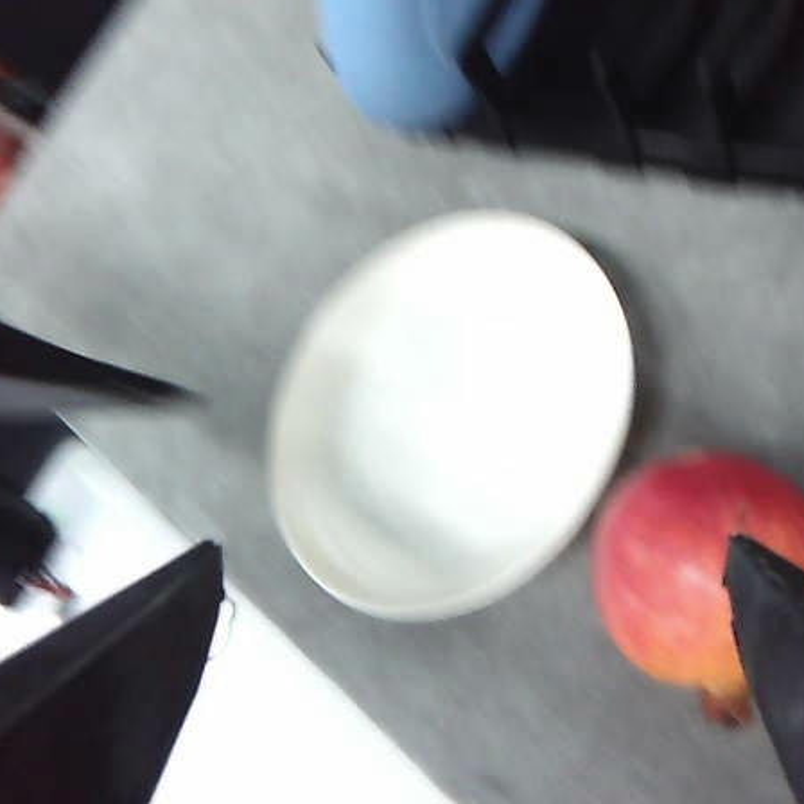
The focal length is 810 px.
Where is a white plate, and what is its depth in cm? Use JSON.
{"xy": [454, 395], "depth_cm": 40.8}
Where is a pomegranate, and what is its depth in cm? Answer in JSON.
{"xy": [670, 517], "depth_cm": 26.2}
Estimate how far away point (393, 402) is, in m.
0.426
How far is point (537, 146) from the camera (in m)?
0.434
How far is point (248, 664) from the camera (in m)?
0.415
